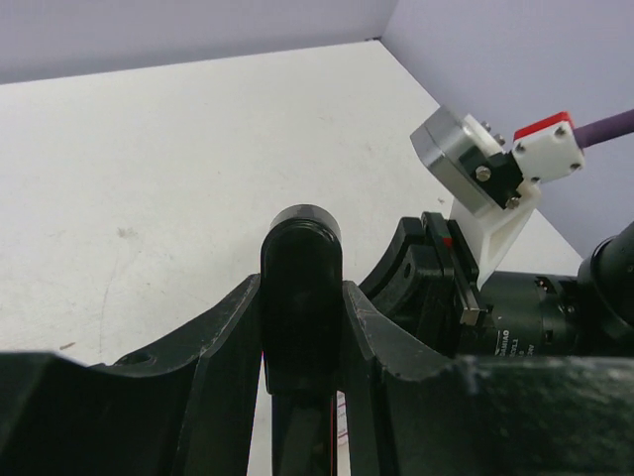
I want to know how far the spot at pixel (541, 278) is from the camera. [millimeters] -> about 205 mm
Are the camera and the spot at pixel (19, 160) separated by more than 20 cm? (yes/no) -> yes
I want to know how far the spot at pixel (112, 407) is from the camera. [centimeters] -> about 5 cm
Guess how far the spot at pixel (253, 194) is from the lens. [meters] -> about 0.51 m
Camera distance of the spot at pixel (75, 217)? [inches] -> about 16 in
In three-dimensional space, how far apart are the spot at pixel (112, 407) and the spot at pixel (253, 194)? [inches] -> about 19 in
